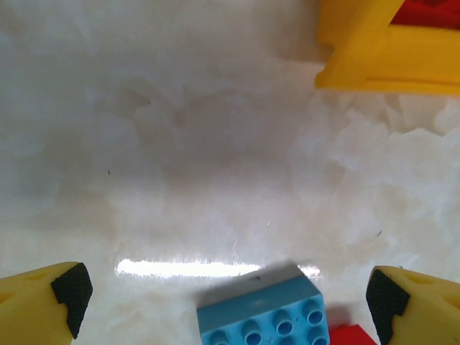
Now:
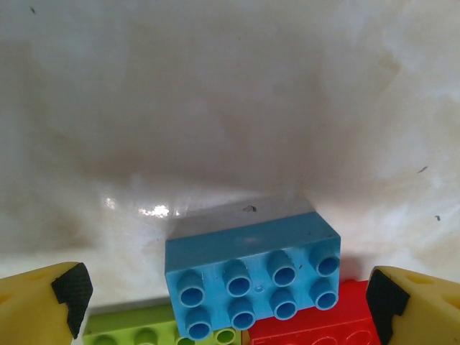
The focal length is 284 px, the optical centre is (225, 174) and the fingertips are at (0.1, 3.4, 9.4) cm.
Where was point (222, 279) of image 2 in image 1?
[241, 335]
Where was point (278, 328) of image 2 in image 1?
out of view
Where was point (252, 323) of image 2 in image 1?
out of view
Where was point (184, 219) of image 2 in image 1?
[208, 291]
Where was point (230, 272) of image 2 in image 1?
[246, 329]
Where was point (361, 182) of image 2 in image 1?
[334, 249]
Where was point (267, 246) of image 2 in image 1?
[271, 306]
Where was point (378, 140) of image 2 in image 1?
[340, 218]
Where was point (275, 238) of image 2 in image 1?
[276, 299]
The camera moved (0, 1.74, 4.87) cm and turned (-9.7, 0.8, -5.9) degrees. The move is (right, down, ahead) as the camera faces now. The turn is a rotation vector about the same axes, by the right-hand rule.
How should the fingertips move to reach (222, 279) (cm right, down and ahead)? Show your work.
Match in image 1: (241, 335)
Lens distortion: small
Corrected for the turn = (241, 335) rotated by (9.7, -0.8, 5.9) degrees = (223, 277)
Parallax in y = 277 - 279 = -2 px, too small to triangulate
Depth by eye: about 9.9 cm
Right of the camera = (x - centre x) * depth / focal length = (222 - 225) * 9.9 / 284 = -0.1 cm
Down from the camera = (y - centre y) * depth / focal length = (279 - 174) * 9.9 / 284 = 3.7 cm
From the fingertips = (right, down, depth) - fingertips = (-0.1, 3.7, 9.9) - (0.1, 3.4, 9.4) = (-0.2, 0.3, 0.5) cm
If I closed now, would that point be between the fingertips? yes
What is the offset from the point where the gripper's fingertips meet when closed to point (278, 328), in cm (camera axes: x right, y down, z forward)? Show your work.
Match in image 1: out of view, so can't triangulate
Depth by eye: about 11.0 cm
Right of the camera = (x - centre x) * depth / focal length = (278 - 225) * 11.0 / 284 = 2.1 cm
Down from the camera = (y - centre y) * depth / focal length = (328 - 174) * 11.0 / 284 = 6.0 cm
From the fingertips = (right, down, depth) - fingertips = (2.1, 6.0, 11.0) - (0.1, 3.4, 9.4) = (2.0, 2.6, 1.6) cm
If I closed now, would that point be between the fingertips? no
